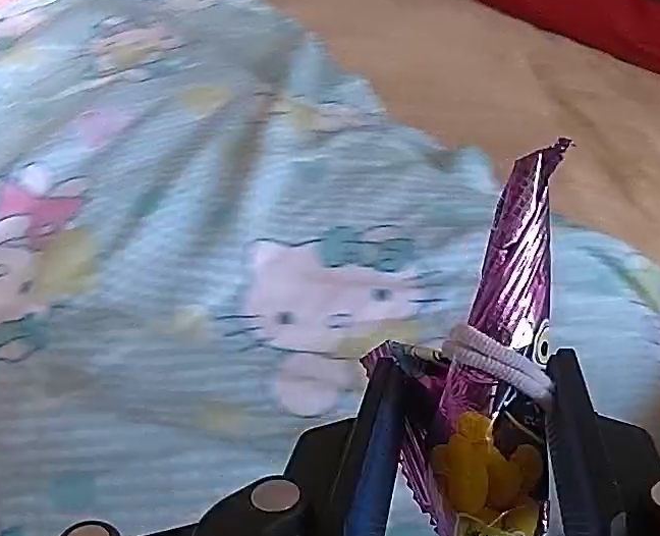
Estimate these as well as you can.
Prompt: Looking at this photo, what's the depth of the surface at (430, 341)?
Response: ~0.29 m

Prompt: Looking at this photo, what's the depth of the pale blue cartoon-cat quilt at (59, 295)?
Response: ~0.27 m

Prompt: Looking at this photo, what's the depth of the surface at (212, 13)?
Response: ~0.53 m

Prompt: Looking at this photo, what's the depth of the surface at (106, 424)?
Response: ~0.22 m

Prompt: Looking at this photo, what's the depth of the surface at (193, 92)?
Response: ~0.40 m

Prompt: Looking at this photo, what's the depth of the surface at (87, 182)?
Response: ~0.31 m

